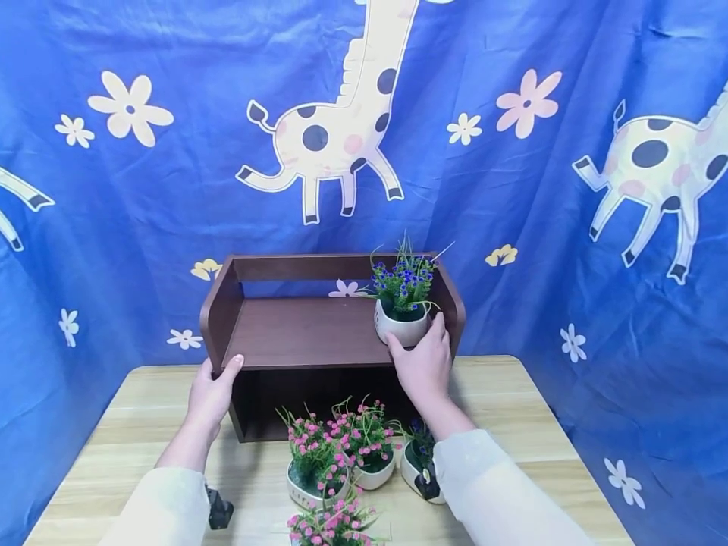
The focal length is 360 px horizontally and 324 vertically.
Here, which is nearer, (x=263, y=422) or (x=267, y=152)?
(x=267, y=152)

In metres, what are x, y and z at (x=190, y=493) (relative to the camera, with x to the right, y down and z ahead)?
(-0.202, 0.285, 0.411)

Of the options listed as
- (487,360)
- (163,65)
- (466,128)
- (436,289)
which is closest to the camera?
(163,65)

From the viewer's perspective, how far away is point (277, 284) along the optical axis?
73.2 centimetres

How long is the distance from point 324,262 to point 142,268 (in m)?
0.352

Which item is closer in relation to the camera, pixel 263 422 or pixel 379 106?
pixel 379 106

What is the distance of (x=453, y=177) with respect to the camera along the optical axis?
63.2cm

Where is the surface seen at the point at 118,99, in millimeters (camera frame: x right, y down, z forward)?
(-340, -266, 481)

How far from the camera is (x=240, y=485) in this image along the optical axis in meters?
0.646

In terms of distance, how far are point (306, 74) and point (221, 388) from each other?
515 millimetres

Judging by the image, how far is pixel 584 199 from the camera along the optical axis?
67.8 centimetres

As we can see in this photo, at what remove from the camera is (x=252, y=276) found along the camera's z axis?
0.692 metres

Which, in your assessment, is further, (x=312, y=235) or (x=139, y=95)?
(x=312, y=235)

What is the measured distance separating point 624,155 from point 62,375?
1.018m

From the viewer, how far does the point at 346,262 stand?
0.722 m

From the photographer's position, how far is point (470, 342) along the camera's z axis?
3.096 feet

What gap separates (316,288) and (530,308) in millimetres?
514

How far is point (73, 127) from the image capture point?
0.503 metres

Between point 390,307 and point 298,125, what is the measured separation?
0.354m

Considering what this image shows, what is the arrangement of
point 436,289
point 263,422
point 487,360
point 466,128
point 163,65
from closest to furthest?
point 163,65
point 466,128
point 436,289
point 263,422
point 487,360

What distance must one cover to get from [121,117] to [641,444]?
968mm

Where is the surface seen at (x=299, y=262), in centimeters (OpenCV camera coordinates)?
(-12.6, -2.3, 69.0)

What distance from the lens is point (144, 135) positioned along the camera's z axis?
51.3cm
